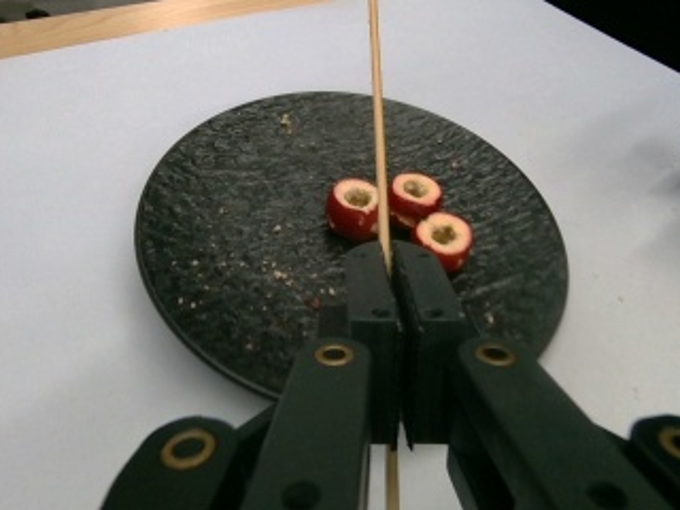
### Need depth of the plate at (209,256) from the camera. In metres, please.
0.210 m

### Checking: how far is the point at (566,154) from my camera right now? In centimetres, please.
32.8 cm

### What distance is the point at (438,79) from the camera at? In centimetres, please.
37.0 cm

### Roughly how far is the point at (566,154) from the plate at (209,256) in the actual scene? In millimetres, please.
261 mm

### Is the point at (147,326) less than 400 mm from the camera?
yes

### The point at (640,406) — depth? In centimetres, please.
20.8 cm

